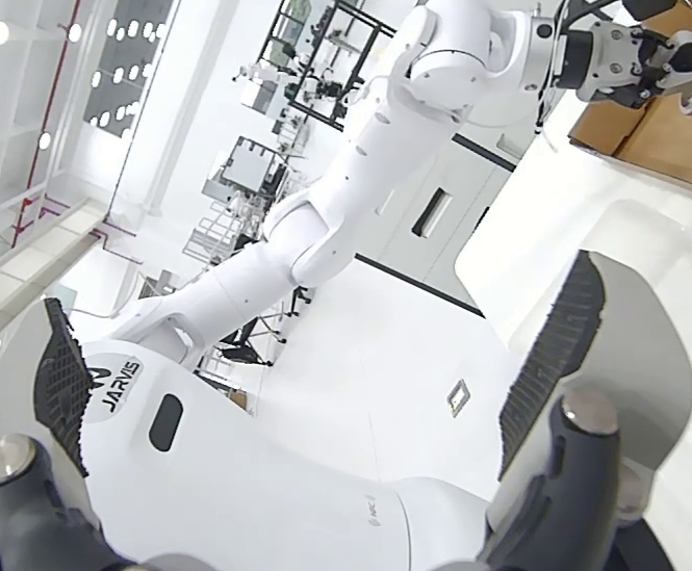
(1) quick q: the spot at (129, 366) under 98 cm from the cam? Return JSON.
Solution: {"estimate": true}
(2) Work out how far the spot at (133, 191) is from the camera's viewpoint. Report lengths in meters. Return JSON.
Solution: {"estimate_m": 5.926}
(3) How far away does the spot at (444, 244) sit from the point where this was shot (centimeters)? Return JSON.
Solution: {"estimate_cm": 118.5}
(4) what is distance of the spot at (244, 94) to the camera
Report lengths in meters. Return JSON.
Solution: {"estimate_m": 5.515}
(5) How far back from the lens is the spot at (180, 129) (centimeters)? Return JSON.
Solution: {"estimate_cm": 573.1}
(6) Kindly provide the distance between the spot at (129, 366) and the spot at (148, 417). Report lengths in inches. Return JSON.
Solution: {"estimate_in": 2.3}
